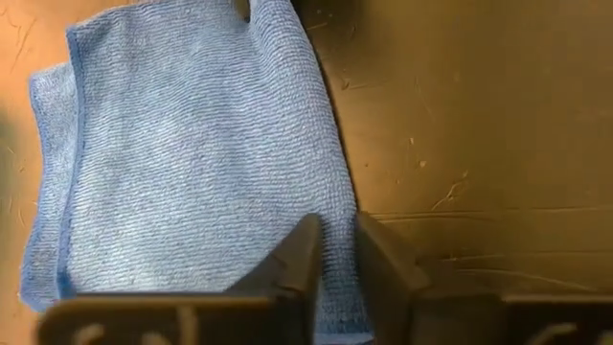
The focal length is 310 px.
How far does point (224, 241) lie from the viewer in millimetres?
114

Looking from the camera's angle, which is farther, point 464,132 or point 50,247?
point 50,247

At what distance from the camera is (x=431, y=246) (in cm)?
8.9

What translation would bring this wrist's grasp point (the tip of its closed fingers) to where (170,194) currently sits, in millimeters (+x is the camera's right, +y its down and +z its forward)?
(-65, -12, 13)

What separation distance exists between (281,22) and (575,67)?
9.2 centimetres

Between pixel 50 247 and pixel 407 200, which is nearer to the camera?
pixel 407 200

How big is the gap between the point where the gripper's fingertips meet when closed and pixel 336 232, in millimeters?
7

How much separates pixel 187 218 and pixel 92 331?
0.09m

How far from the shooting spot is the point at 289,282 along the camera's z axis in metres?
0.06

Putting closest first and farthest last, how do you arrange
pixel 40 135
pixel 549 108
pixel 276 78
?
pixel 549 108, pixel 276 78, pixel 40 135

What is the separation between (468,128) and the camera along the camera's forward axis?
8.9cm

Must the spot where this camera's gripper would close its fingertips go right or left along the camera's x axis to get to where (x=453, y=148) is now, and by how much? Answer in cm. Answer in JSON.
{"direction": "right", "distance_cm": 3.2}

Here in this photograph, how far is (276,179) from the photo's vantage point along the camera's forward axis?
113mm

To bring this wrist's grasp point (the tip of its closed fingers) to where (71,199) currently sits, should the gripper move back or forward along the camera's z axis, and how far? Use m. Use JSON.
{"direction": "forward", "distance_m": 0.022}

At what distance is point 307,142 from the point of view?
109mm

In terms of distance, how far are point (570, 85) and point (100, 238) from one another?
6.69 inches

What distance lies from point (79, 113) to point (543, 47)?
0.18m

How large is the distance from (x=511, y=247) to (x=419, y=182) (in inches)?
1.16

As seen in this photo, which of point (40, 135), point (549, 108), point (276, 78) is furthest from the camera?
point (40, 135)

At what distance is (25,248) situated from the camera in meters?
0.13

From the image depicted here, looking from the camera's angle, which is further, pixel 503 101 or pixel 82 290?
pixel 82 290

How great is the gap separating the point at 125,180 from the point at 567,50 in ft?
0.52

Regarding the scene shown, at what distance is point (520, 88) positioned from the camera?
0.09m

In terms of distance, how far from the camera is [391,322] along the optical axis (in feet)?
0.23

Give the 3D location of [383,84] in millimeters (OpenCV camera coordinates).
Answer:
(24, -29, 99)

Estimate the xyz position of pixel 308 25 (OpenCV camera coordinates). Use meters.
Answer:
(0.000, -0.055, 0.112)

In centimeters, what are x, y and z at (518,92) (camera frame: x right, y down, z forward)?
(5.9, -2.3, 8.7)
